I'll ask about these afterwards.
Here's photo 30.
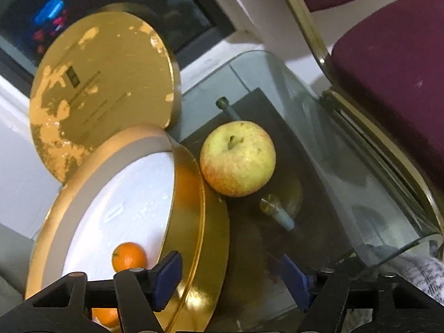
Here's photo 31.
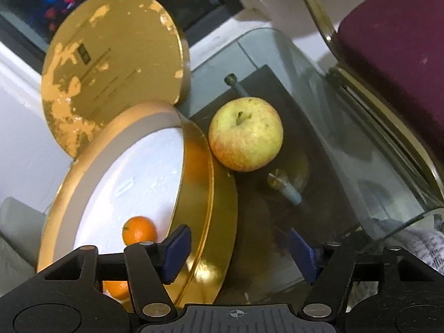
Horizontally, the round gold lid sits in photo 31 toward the left.
